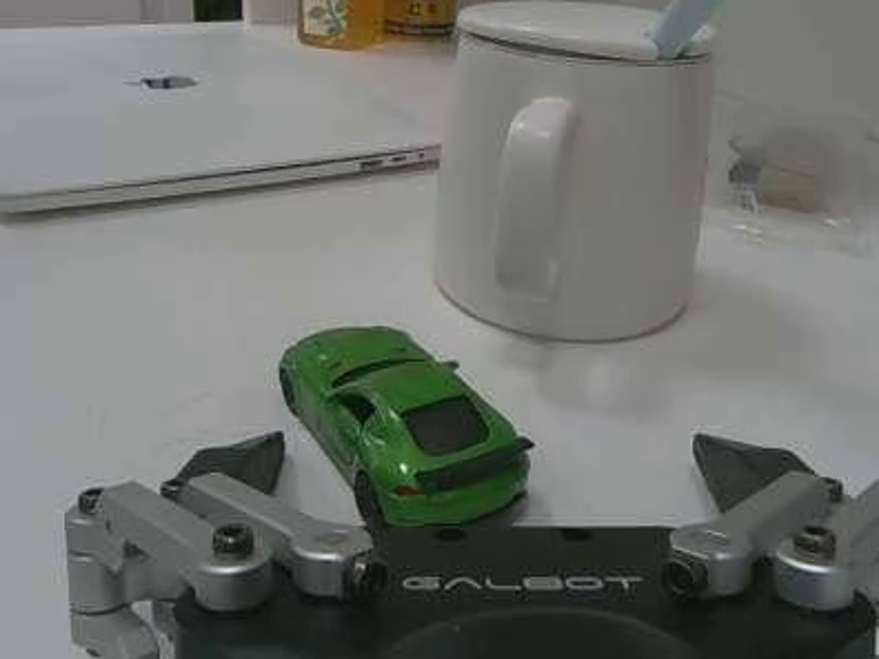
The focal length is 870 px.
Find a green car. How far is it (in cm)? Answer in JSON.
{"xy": [427, 455], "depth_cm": 18.8}
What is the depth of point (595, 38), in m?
0.248
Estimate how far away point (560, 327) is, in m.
0.277
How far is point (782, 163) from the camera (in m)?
0.423
